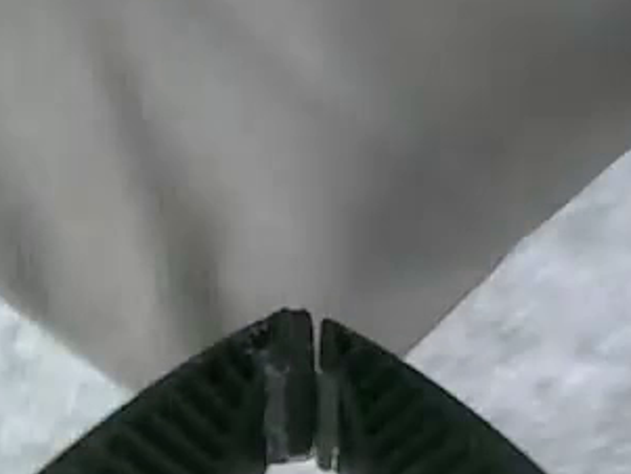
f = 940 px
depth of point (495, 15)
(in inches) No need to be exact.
6 inches
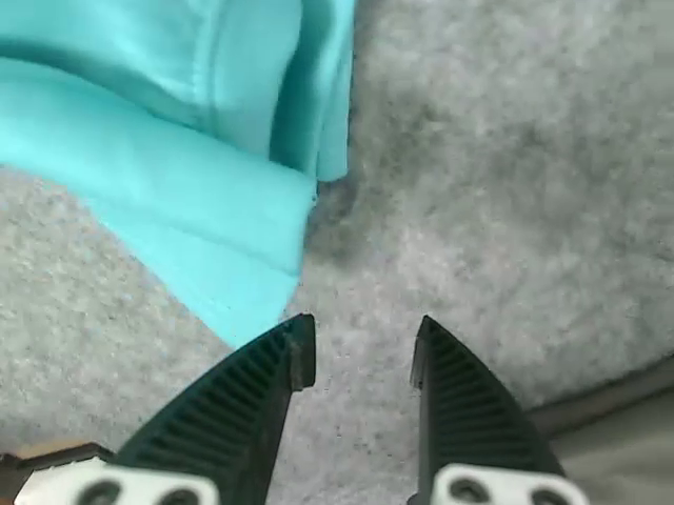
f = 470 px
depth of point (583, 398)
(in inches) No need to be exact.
8 inches
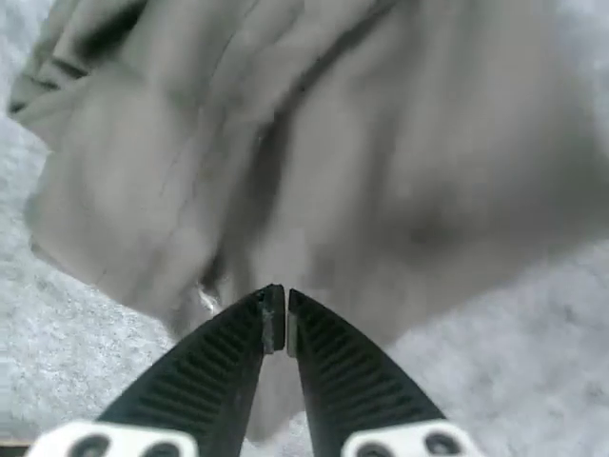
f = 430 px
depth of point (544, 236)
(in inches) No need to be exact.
6 inches
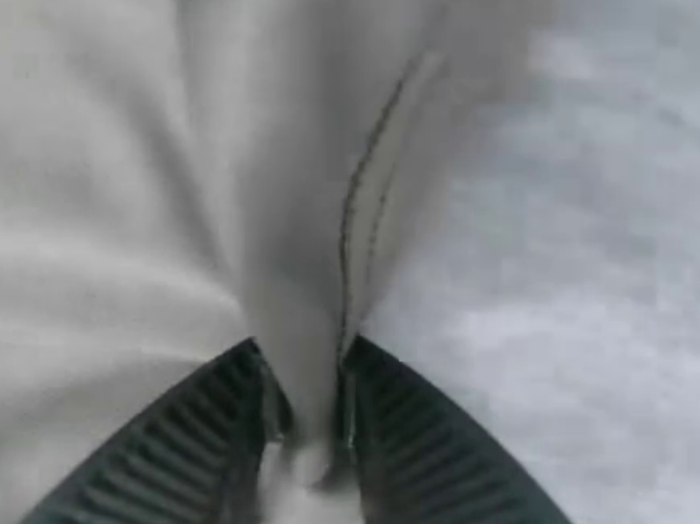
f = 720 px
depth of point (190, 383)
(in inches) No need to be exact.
4 inches
